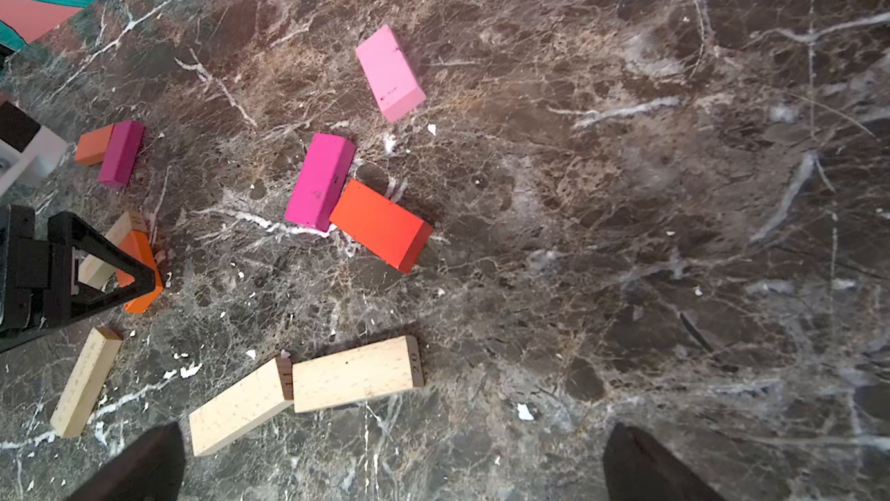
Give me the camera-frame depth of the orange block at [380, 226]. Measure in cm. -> ~25.4 cm
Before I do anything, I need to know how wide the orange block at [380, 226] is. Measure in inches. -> ~1.2 in
